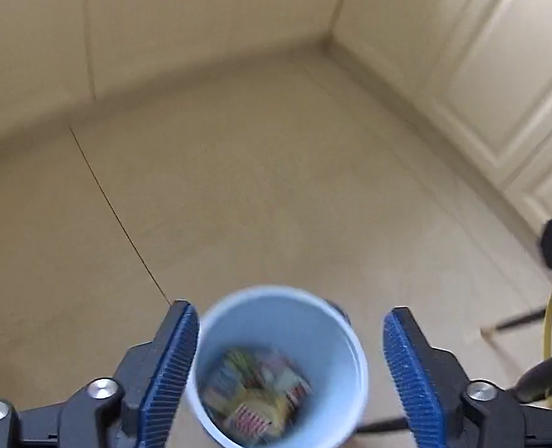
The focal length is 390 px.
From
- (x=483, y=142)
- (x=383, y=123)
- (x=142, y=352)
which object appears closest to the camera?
(x=142, y=352)

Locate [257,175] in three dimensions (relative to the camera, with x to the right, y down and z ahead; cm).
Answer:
(-5.0, -13.2, 112.3)

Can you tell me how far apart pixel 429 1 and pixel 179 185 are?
912 mm

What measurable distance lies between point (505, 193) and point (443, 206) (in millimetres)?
212

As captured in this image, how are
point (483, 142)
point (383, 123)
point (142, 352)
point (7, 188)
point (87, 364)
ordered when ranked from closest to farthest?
1. point (142, 352)
2. point (87, 364)
3. point (7, 188)
4. point (483, 142)
5. point (383, 123)

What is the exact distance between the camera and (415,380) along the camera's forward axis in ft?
0.28

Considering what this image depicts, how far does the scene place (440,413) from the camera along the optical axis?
70mm

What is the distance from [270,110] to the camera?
1.28m

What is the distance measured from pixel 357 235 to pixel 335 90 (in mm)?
608

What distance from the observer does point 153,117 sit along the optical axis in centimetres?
115.2

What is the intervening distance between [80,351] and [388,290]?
0.74 m

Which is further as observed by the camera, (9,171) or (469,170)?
(469,170)

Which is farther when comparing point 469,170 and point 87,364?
point 469,170

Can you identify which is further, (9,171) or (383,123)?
(383,123)

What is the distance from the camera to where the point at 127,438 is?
0.222 ft

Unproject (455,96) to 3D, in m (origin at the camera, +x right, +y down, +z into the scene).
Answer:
(0.555, -0.396, 1.150)

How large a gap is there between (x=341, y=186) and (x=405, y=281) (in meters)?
0.33

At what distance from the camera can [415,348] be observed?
0.305 ft

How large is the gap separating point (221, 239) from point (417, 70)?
32.66 inches

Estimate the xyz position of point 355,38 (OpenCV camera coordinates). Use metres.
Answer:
(0.283, -0.664, 1.353)

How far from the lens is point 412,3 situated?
3.596 ft

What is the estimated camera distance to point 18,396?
26.55 inches

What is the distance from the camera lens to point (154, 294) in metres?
0.88
